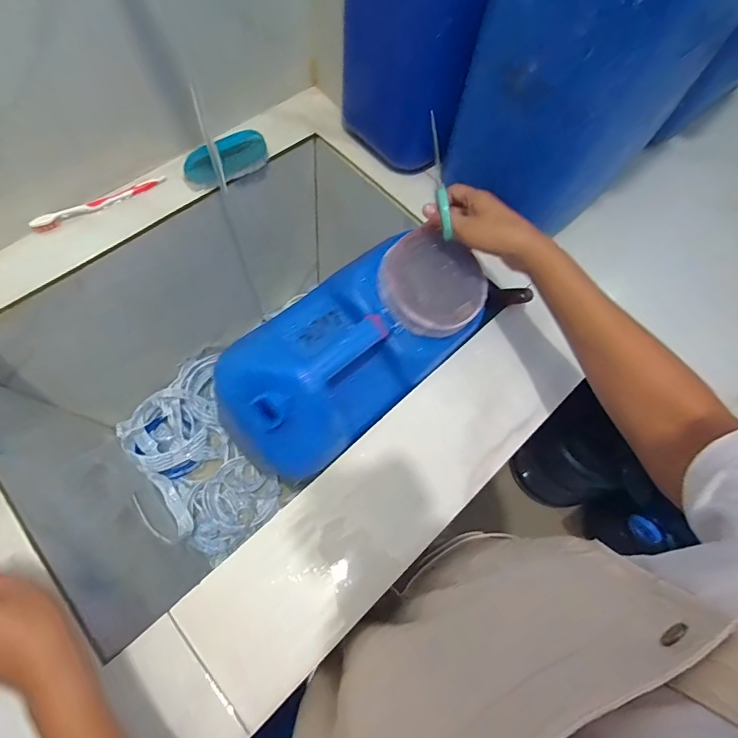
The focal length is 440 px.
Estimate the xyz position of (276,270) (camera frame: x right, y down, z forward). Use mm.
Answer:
(-189, -203, 890)

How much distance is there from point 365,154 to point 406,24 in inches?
7.61

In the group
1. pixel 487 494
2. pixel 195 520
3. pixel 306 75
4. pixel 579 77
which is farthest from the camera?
pixel 487 494

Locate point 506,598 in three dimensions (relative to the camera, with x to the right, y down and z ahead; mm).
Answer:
(87, 146, 286)

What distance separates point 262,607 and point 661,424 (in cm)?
40.2

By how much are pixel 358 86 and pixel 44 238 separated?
0.467 metres

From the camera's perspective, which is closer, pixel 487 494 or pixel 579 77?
pixel 579 77

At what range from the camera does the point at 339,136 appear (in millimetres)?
672

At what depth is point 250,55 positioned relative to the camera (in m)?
0.602

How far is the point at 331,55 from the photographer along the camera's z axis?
68.9 cm

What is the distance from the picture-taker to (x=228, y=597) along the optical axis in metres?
0.436

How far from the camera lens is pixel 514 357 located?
549 millimetres

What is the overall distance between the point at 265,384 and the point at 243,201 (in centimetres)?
47.8

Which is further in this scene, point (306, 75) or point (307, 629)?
point (306, 75)

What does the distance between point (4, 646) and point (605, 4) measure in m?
0.653

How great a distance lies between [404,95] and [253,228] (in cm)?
38.5

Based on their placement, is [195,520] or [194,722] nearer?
[194,722]

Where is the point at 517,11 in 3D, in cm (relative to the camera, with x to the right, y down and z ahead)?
(12.9, -31.2, 37.7)

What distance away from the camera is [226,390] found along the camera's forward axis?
44.5cm

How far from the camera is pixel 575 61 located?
0.367 meters

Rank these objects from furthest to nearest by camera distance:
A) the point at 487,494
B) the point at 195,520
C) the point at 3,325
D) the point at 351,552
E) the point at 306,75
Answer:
1. the point at 487,494
2. the point at 195,520
3. the point at 306,75
4. the point at 3,325
5. the point at 351,552

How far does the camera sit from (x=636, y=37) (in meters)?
0.346

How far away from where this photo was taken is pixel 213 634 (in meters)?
0.420
